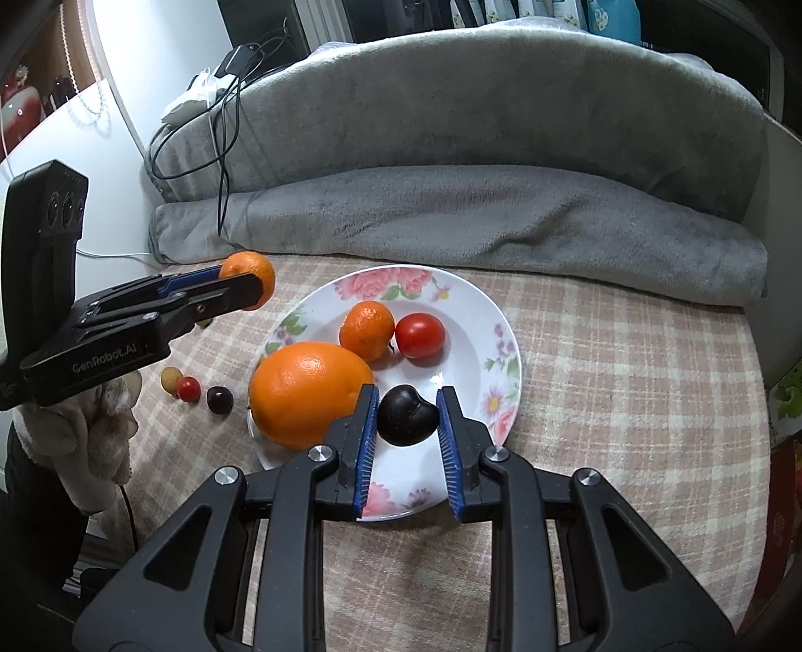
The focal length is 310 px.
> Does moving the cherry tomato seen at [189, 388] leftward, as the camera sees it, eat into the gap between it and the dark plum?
no
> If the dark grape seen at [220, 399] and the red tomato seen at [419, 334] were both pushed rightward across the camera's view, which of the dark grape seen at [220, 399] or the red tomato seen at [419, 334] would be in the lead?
the red tomato
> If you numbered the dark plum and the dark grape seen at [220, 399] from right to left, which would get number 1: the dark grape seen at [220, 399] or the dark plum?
the dark plum
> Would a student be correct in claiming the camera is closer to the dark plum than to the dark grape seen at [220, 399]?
yes
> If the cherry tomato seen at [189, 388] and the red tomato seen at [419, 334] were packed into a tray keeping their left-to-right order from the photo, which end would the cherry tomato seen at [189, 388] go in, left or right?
left
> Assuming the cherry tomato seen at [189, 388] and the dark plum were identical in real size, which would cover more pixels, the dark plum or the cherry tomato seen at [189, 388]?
the dark plum
